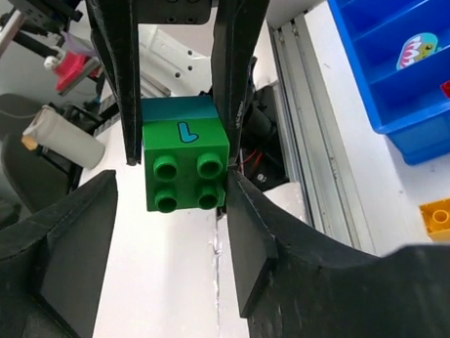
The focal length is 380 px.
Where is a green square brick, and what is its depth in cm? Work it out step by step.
Pixel: (186, 151)
Opposite edges: (184, 120), (189, 207)
Span in pixels = sqrt((189 - 184)^2 + (207 - 120)^2) = 87 px
Actual span ≈ 3.4 cm
Depth = focal length * actual span / span in pixels = 380 * 3.4 / 87 = 14.9 cm
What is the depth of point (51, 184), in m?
2.088
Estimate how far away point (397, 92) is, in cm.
44.8
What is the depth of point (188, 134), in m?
0.145
